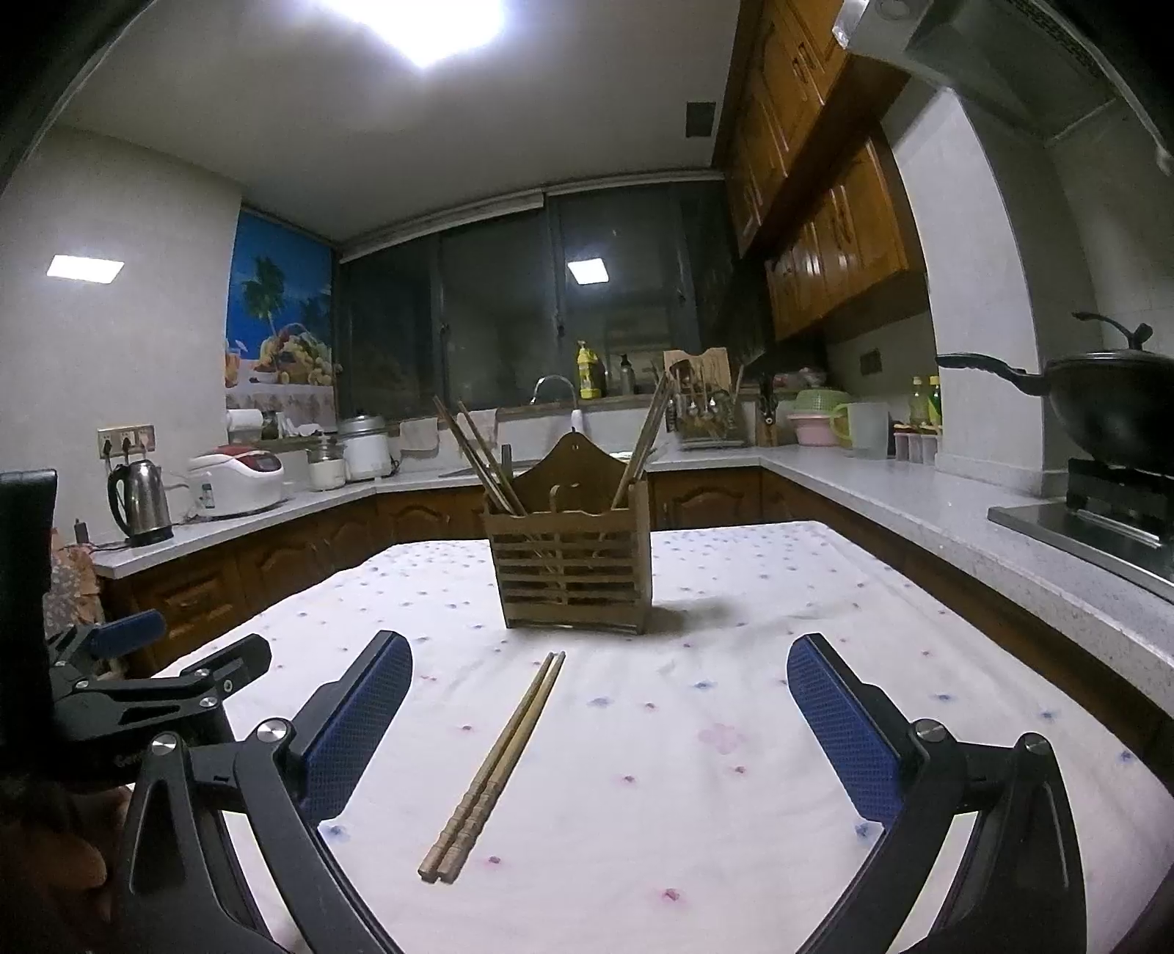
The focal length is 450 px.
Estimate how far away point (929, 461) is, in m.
0.889
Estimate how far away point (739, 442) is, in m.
1.813
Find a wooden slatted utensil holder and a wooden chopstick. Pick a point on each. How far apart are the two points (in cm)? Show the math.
Wooden slatted utensil holder: at (572, 561), depth ≈ 40.9 cm
Wooden chopstick: at (454, 859), depth ≈ 15.8 cm
Offset in the image plane ≈ 12.6 cm
Depth offset = 40.9 - 15.8 = 25.1 cm
Distance = √(offset in the image plane² + depth offset²) = √(12.6² + 25.1²) = 28.1 cm
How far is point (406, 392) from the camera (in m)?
2.296
